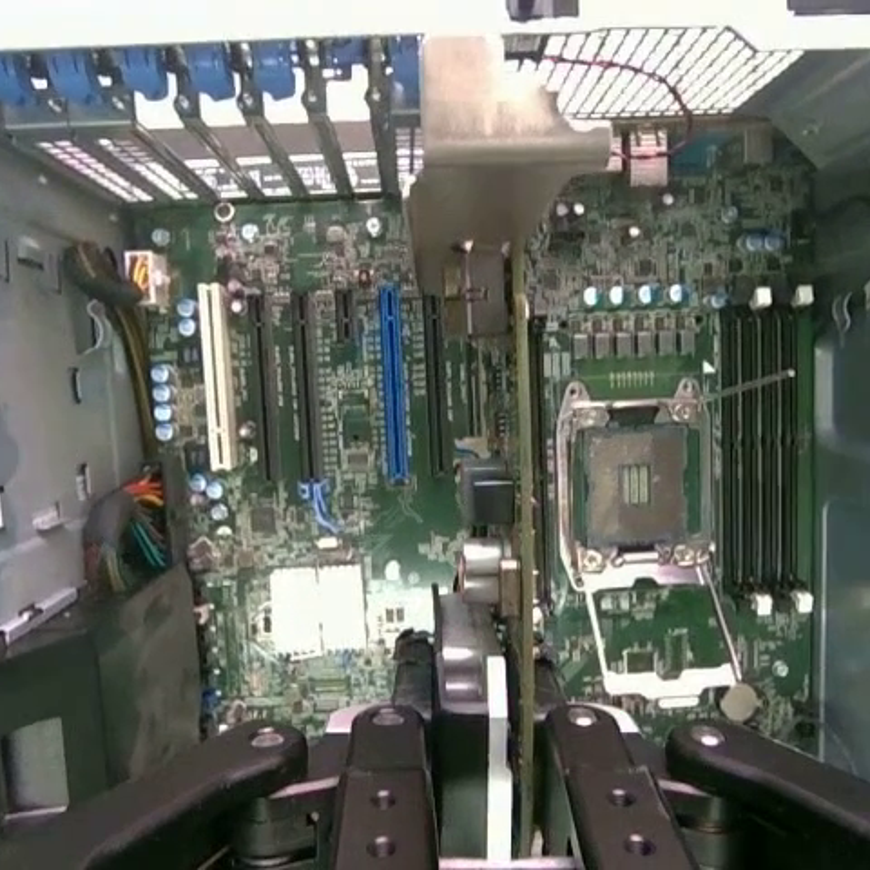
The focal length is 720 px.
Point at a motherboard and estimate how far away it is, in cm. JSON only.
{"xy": [327, 406], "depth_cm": 34.3}
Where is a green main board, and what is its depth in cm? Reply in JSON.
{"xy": [299, 258], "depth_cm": 33.7}
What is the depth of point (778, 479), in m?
0.35
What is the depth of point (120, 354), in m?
0.33
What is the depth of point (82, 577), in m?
0.28
